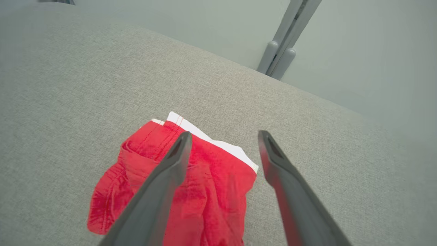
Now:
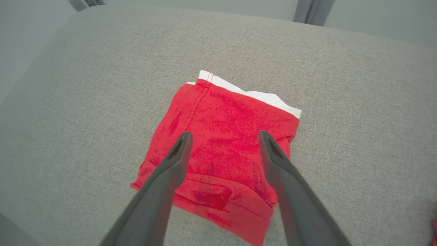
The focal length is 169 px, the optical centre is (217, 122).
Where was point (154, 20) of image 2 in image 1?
[123, 38]
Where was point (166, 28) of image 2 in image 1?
[135, 50]
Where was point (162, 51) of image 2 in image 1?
[125, 75]
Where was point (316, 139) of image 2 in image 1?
[267, 193]
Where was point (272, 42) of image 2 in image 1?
[238, 89]
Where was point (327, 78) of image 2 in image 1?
[282, 133]
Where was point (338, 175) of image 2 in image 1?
[283, 231]
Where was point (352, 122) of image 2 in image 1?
hidden
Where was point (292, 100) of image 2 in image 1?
[249, 151]
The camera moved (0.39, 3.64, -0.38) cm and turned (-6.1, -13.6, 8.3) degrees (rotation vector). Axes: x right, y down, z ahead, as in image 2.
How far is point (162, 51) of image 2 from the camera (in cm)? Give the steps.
Same point in image 1: (125, 75)
Lens distortion: small
With the camera's turn undone = (125, 75) rotated by (6.1, 13.6, -8.3) degrees = (163, 71)
Parallax in y = 71 − 51 = 20 px
Pixels from centre = 71 − 122 = -51 px
Depth = (focal length × move down − pixels from centre × move ahead) ÷ parallax = (169 × 3.64 − (-51) × (-0.38)) ÷ 20 = (615.16 − 19.38) ÷ 20 = 595.78 ÷ 20 = 29.8 cm
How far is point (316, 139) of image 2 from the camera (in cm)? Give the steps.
Same point in image 1: (267, 193)
Lens distortion: small
With the camera's turn undone = (267, 193) rotated by (6.1, 13.6, -8.3) degrees = (321, 168)
Parallax in y = 168 − 139 = 29 px
Pixels from centre = 168 − 122 = 46 px
Depth = (focal length × move down − pixels from centre × move ahead) ÷ parallax = (169 × 3.64 − 46 × (-0.38)) ÷ 29 = (615.16 − (-17.48)) ÷ 29 = 632.64 ÷ 29 = 21.8 cm
